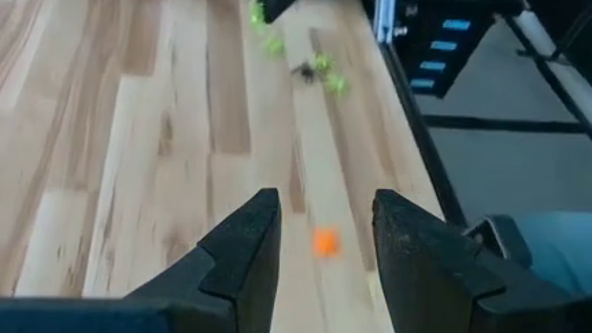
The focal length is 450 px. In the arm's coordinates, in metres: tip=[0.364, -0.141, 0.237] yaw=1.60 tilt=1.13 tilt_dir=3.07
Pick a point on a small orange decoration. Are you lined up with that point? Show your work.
Small orange decoration: pixel (326, 243)
Spot straight below the gripper: below the image
Offset right in the image ~ 0.070 m
Offset up in the image ~ 0.139 m
Image right, in the arm's axes = (cos(yaw), sin(yaw)) = (cos(1.60), sin(1.60)) = (-0.029, 1.000)
Image up, in the arm's axes = (-sin(yaw), cos(yaw)) = (-1.000, -0.029)
Move = offset right * image right + offset up * image up = 0.070 * (-0.029, 1.000) + 0.139 * (-1.000, -0.029) = (-0.141, 0.066) m
Goal = tip + move = (0.364, -0.141) + (-0.141, 0.066) = (0.223, -0.075) m
Length of the move = sqrt((-0.141)**2 + 0.066**2) = 0.156 m
Lined up (within 0.02 m)? 0.156 >= 0.02, so no
